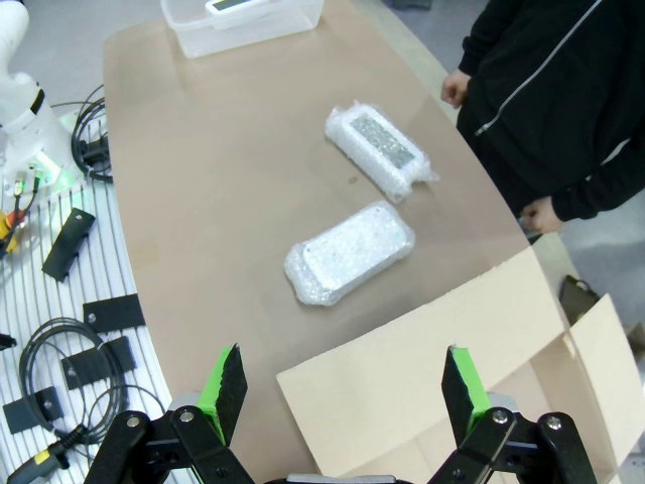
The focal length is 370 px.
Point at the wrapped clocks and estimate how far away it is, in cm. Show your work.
Location: (351, 253)
Endpoints: (292, 286), (407, 225)
Span in pixels = √((407 − 292)² + (286 − 225)²) = 130 px
Real span ≈ 17.3 cm
Distance from the camera = focal length × real span ÷ span in pixels = 370 × 17.3 ÷ 130 = 49.2 cm
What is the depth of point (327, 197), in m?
0.543
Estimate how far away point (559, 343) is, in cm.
39.9
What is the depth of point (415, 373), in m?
0.347
